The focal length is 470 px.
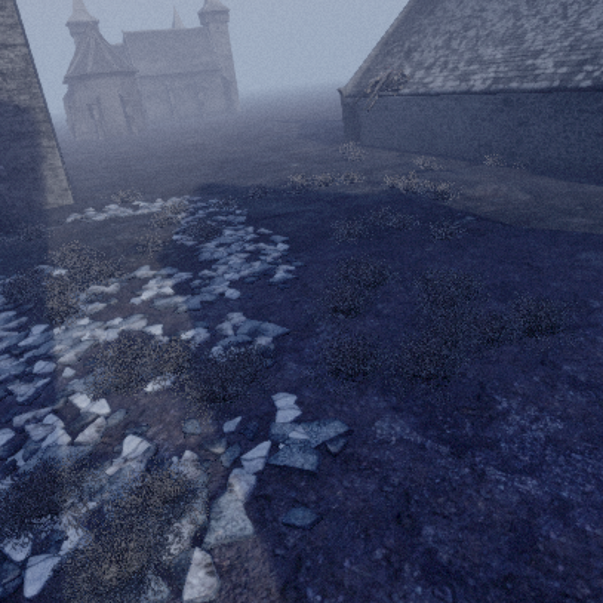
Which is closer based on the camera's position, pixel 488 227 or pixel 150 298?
pixel 150 298

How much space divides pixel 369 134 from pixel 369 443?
24285 mm

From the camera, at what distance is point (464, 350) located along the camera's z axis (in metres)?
6.75

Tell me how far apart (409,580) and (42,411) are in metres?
5.52

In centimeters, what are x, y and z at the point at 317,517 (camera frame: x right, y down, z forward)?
(18, 212, 494)

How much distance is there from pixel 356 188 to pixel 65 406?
13.1 m

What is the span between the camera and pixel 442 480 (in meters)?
5.16

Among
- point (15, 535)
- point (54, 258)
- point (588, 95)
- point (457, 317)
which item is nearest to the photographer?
point (15, 535)

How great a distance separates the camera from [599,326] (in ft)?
24.0

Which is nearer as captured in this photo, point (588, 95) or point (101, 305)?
point (101, 305)

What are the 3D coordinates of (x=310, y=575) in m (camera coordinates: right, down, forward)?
(0.09, 2.41, 4.47)

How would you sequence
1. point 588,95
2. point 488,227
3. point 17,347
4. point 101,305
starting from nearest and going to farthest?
point 17,347, point 101,305, point 488,227, point 588,95

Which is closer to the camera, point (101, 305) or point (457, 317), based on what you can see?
point (457, 317)

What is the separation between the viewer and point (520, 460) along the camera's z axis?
17.2ft

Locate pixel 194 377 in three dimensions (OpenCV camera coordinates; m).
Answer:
(-1.52, 1.05, 7.03)

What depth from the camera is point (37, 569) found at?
484 cm

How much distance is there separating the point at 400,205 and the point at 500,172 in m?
5.26

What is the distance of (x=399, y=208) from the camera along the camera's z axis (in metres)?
14.6

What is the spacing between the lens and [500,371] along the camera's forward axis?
667 centimetres

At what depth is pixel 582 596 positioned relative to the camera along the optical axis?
397cm

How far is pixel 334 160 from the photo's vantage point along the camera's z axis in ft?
78.0

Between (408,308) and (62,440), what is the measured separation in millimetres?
5723

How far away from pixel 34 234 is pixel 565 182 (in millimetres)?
17667
